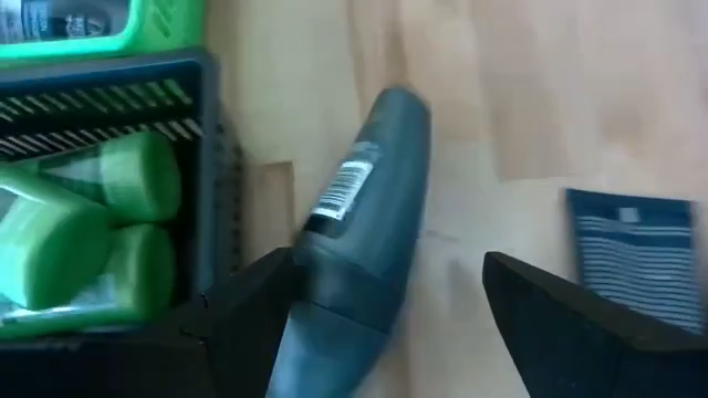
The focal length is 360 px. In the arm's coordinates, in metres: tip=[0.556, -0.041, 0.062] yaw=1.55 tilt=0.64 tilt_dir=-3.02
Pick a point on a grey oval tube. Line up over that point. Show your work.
Grey oval tube: pixel (365, 222)
Going straight down, the gripper lands at: (390, 265)
Offset right in the picture ≈ -0.007 m
Offset up in the picture ≈ 0.013 m
Picture right, in the arm's axes = (cos(yaw), sin(yaw)) = (cos(1.55), sin(1.55)) = (0.021, 1.000)
Picture up, in the arm's axes = (-sin(yaw), cos(yaw)) = (-1.000, 0.021)
Move = offset right · picture right + offset up · picture up = -0.007 · (0.021, 1.000) + 0.013 · (-1.000, 0.021) = (-0.013, -0.007) m
Target = tip + move = (0.556, -0.041) + (-0.013, -0.007) = (0.543, -0.048) m
Length of the move = √((-0.013)² + (-0.007)²) = 0.015 m
Already lined up (within 0.02 m)? 0.015 < 0.02, so yes
